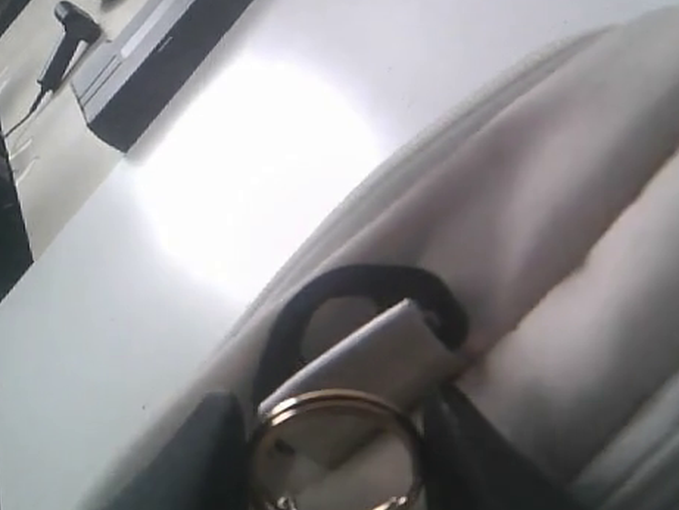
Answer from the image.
- depth at the spot at (69,154) (inches): 41.3
- distance from the spot at (155,351) to the spot at (97,9) (inches): 43.2
- the spot at (660,100) observed depth (inches): 5.3
- farther target (the spot at (69,164), the spot at (6,142)): spot at (6,142)
- the spot at (155,351) depth from viewpoint (inches): 22.9
- the spot at (97,9) z distance from camera (inches): 57.3
